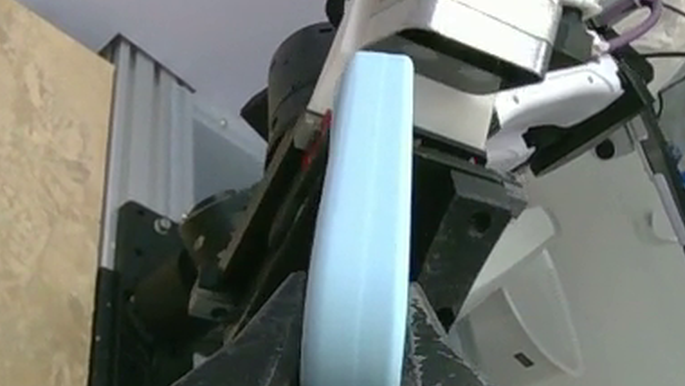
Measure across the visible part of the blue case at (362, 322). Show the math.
Real size ≈ 1.3 cm
Endpoints: (304, 317), (406, 326)
Size in the image = √((406 - 304)² + (326 - 317)²) = 102 px
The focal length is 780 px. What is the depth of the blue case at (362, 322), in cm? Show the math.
Distance = focal length · real size / size in the image = 780 · 1.3 / 102 = 9.9 cm
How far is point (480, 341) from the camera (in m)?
1.111
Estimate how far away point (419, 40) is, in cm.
20.4
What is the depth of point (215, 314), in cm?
27.2
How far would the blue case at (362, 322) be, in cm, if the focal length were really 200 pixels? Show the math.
Distance = focal length · real size / size in the image = 200 · 1.3 / 102 = 2.5 cm
